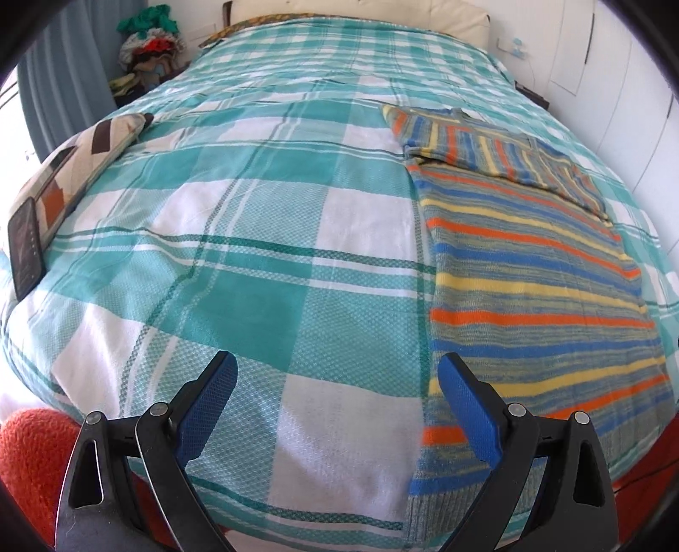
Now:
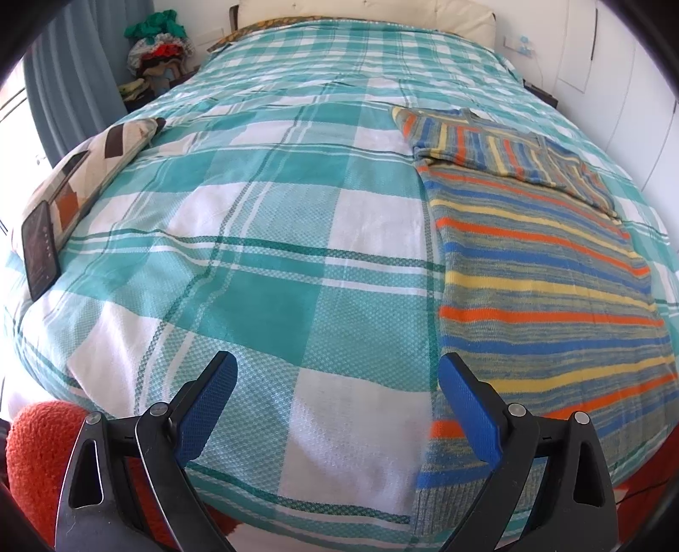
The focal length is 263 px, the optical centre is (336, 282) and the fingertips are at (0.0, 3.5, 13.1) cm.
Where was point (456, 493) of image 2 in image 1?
[449, 499]
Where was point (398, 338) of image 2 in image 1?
[388, 341]
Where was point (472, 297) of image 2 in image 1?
[463, 299]
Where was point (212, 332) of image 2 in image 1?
[196, 336]
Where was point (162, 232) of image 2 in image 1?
[146, 230]
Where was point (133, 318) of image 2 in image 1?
[116, 321]
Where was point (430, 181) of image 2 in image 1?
[421, 180]
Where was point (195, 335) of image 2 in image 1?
[179, 339]
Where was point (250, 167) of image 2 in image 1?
[237, 164]
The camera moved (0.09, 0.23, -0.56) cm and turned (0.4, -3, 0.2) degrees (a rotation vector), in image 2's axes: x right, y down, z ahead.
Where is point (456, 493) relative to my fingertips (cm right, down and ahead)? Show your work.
In image 1: (449, 499)
Lens distortion: too large to triangulate
Depth ≈ 9.2 cm
Right of the camera ≈ 6.2 cm
Down from the camera ≈ 10.9 cm
Offset = (right, down, depth) − fingertips = (6.2, 10.9, 9.2) − (0.0, 3.5, 13.1) = (6.2, 7.4, -3.9) cm
Is that point where the fingertips would close? no
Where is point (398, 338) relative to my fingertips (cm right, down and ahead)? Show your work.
In image 1: (388, 341)
Lens distortion: small
Without the rotation = (388, 341) rotated by (-0.4, 3, -0.2) degrees = (403, 343)
Shift in x = 403 − 398 = 5 px, too small to triangulate
Depth ≈ 15.3 cm
Right of the camera ≈ 3.7 cm
Down from the camera ≈ 3.4 cm
Offset = (right, down, depth) − fingertips = (3.7, 3.4, 15.3) − (0.0, 3.5, 13.1) = (3.7, -0.1, 2.2) cm
Is that point where the fingertips would close? no
